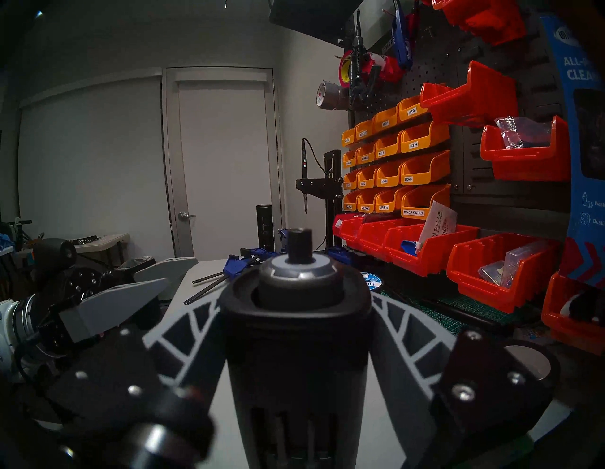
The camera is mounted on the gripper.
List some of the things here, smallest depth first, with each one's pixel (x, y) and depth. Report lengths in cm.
- red plastic bin: [487, 95]; 27.8 cm
- red plastic bin: [494, 241]; 32.7 cm
- red plastic bin: [433, 257]; 37.7 cm
- green cutting mat: [460, 301]; 43.1 cm
- orange plastic bin: [425, 135]; 50.9 cm
- orange plastic bin: [427, 168]; 52.1 cm
- red plastic bin: [371, 236]; 55.0 cm
- orange plastic bin: [416, 203]; 55.0 cm
- red plastic bin: [349, 228]; 63.9 cm
- orange plastic bin: [389, 200]; 64.1 cm
- red plastic bin: [339, 219]; 73.8 cm
- orange plastic bin: [349, 179]; 81.6 cm
- orange plastic bin: [349, 200]; 81.8 cm
- white door: [226, 154]; 223.1 cm

